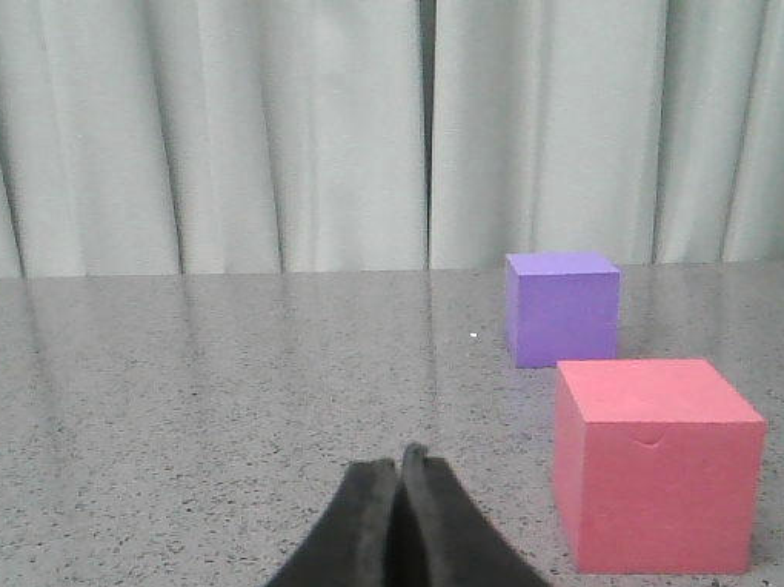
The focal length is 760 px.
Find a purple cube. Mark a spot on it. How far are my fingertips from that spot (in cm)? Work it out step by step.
Where the fingertips would meet: at (393, 553), depth ≈ 11.6 cm
Purple cube: at (564, 295), depth ≈ 45.3 cm
Forward = object depth − fingertip depth = 45.3 − 11.6 = 33.7 cm
Right of the fingertips ≈ 10.1 cm
Down from the fingertips ≈ -5.8 cm
Total distance = √(forward² + right² + down²) = √(33.7² + 10.1² + (-5.8)²) = 35.7 cm
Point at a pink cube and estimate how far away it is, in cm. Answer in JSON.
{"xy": [660, 441], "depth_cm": 25.8}
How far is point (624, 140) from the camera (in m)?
0.647
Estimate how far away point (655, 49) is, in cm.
61.8
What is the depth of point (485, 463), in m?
0.357
